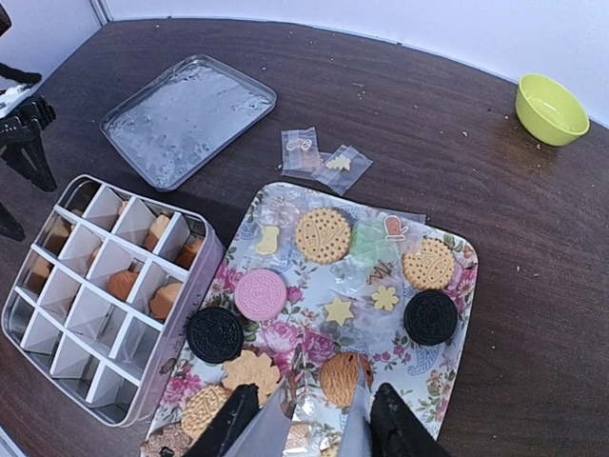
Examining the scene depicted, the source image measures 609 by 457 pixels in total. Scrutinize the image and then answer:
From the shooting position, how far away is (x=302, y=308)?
26.1 cm

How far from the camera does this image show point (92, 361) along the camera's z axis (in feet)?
0.782

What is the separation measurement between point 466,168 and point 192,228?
0.289m

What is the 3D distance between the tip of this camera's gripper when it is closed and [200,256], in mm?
164

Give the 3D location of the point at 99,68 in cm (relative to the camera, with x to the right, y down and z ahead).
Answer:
(-38.5, -28.9, 45.8)

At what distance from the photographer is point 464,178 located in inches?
12.57

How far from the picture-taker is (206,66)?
1.372 ft

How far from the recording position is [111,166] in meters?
0.345

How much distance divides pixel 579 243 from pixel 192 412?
1.381 ft

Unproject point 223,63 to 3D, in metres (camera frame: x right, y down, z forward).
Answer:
(-0.127, -0.239, 0.424)

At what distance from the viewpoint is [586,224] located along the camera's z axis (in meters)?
0.289

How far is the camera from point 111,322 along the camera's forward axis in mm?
256

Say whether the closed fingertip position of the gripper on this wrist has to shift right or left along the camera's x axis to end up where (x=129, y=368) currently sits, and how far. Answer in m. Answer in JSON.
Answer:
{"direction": "left", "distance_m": 0.139}

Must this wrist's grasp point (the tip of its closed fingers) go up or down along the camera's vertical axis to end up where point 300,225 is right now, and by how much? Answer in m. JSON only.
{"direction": "up", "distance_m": 0.055}

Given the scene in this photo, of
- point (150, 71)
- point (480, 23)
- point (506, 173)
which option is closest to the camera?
point (506, 173)

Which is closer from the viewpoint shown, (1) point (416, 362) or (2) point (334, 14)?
(1) point (416, 362)

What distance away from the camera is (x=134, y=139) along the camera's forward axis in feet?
1.176

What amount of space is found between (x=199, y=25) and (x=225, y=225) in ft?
1.408

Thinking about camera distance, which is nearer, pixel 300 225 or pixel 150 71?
pixel 300 225

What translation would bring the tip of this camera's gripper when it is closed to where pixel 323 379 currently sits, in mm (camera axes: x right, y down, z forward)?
(9, 64, 138)

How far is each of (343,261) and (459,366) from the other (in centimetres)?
13.7

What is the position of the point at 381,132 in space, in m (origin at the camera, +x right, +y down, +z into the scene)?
(0.081, -0.105, 0.349)

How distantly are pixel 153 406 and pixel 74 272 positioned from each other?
12.8 cm

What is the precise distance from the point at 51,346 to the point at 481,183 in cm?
47.5

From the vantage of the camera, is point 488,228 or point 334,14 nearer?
point 488,228

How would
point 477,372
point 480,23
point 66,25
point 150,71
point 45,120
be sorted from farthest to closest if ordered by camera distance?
1. point 66,25
2. point 150,71
3. point 480,23
4. point 477,372
5. point 45,120

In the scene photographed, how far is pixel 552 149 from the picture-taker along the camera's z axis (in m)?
0.340
